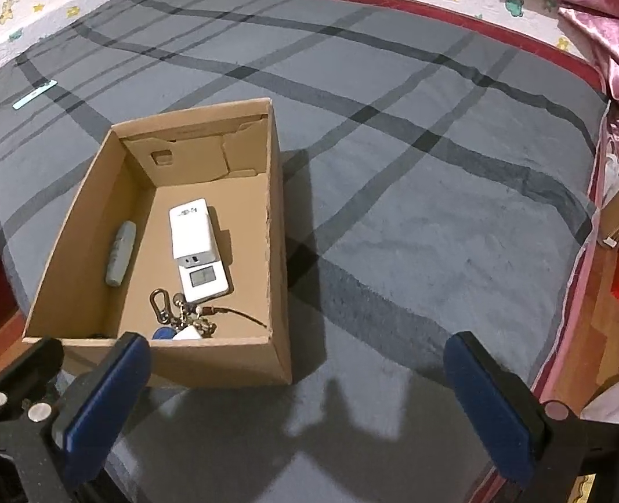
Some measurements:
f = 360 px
Input: Work out how far point column 404, row 221 is from the camera's viewpoint. Use cm. Return JSON.
Output: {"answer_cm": 42.1}
Input: Do you think point column 260, row 277 or point column 569, row 64 is closer to the camera? Return JSON.
Output: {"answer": "point column 260, row 277"}
Input: Find the depth of point column 84, row 465. Use cm. Return JSON.
Output: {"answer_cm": 6.1}
Input: For this image, determine the depth of point column 528, row 204. Use cm. Return JSON.
Output: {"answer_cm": 41.1}
